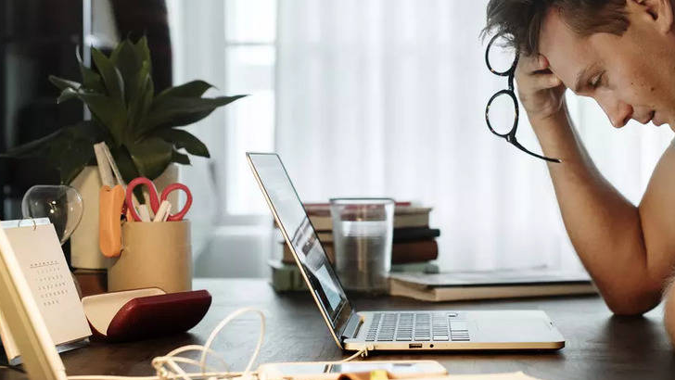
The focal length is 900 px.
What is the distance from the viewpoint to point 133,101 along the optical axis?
4.43ft

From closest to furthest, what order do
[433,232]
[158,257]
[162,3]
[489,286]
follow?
[158,257] → [489,286] → [433,232] → [162,3]

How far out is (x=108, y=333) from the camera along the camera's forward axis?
1066mm

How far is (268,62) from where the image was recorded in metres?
3.24

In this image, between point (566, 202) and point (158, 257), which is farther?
point (566, 202)

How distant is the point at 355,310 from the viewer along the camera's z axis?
1.38 meters

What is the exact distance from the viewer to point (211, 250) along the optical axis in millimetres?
3254

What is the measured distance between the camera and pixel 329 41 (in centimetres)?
316

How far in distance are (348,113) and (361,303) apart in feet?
5.74

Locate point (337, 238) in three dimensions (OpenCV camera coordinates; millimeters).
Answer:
(0, 86, 1610)

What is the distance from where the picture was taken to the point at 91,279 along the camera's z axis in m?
1.26

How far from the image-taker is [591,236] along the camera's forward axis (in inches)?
57.4

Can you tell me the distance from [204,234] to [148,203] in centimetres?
187

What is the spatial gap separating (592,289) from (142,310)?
830 mm

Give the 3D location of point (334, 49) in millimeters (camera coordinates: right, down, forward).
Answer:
(-11, -496, 3161)

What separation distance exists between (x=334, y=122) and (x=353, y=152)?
12cm

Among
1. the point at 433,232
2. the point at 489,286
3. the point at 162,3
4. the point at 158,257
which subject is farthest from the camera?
the point at 162,3

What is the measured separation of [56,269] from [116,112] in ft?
1.15

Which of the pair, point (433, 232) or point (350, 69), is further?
point (350, 69)

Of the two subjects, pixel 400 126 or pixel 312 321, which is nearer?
pixel 312 321

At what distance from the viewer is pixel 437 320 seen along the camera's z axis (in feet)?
3.94

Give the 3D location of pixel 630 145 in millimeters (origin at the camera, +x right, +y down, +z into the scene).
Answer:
(1020, -155, 3048)

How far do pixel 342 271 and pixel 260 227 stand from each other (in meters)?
1.67
